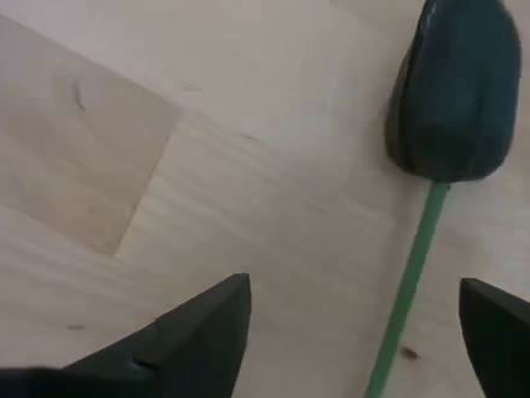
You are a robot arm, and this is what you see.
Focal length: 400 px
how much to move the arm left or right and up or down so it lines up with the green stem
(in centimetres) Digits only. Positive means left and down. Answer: -2.4, -1.9
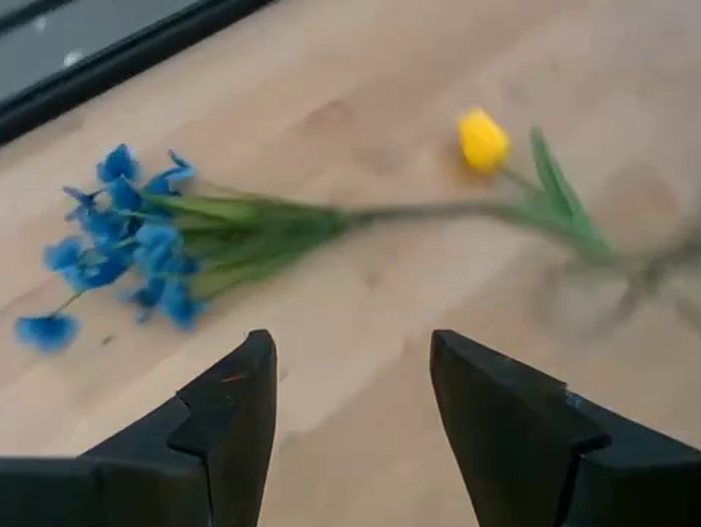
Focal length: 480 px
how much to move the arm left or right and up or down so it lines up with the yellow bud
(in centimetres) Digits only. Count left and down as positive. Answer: -12.1, -2.7
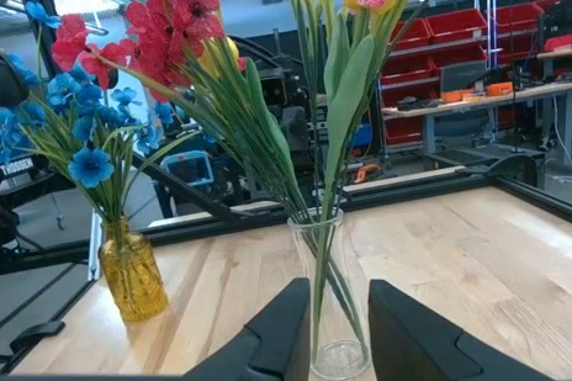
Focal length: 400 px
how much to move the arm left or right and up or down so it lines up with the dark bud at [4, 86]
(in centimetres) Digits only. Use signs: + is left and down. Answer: +28.1, -4.6
